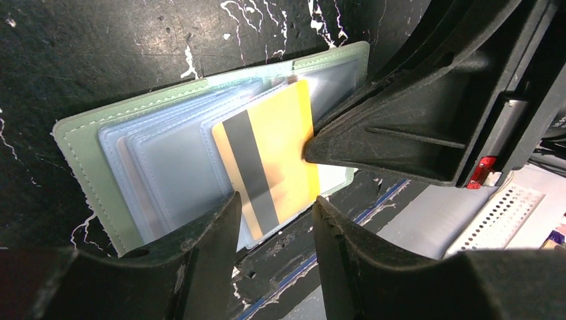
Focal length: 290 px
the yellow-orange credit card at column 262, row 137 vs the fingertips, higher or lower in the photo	higher
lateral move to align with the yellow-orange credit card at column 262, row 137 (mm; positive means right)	-5
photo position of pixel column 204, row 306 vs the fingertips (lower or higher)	lower
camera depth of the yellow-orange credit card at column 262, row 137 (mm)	143
